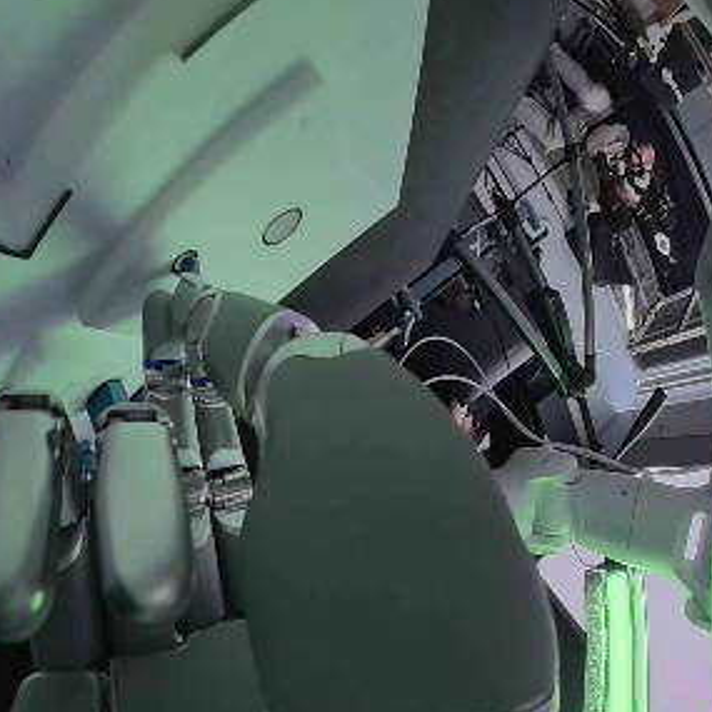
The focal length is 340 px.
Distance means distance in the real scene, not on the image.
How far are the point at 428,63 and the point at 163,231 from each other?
13.1cm

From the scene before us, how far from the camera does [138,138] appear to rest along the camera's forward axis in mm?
72

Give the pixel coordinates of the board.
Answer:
[68,46]

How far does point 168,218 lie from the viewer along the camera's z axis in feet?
0.319

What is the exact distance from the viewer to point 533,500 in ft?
1.368

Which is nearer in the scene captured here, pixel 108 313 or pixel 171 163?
pixel 171 163

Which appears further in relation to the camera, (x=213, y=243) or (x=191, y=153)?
(x=213, y=243)

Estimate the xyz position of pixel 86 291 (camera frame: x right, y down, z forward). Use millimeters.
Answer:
(-96, -23, 95)

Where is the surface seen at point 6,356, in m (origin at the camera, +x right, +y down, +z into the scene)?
(-0.125, -0.006, 0.078)

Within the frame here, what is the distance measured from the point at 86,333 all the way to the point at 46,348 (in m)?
0.018

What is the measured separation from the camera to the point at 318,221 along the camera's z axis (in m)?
0.188

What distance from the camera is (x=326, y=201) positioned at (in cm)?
17.6

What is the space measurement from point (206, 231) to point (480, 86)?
183mm

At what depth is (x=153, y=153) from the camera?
0.080 meters

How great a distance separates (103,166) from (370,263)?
12.13 inches

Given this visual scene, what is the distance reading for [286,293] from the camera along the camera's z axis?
262 millimetres

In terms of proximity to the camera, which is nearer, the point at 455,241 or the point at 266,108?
the point at 266,108

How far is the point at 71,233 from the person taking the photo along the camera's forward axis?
74 mm
